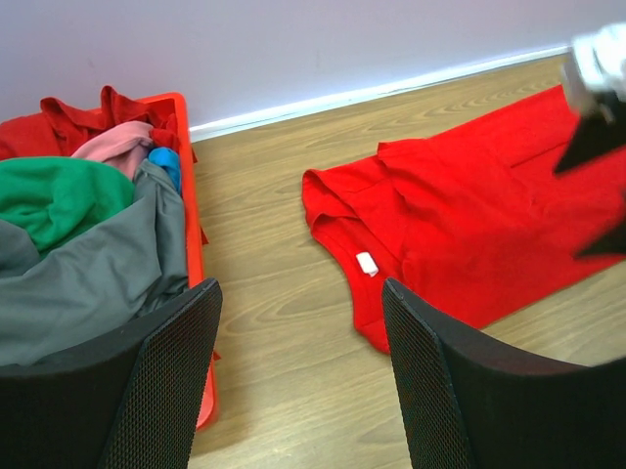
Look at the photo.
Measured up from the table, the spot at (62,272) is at 12.5cm.
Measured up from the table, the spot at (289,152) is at 0.0cm.
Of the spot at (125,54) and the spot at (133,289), the spot at (125,54) is higher.
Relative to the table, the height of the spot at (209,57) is 10.4cm.
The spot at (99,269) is 11.0cm above the table.
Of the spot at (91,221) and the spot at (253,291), the spot at (91,221) is higher.
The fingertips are 25.8cm off the table.
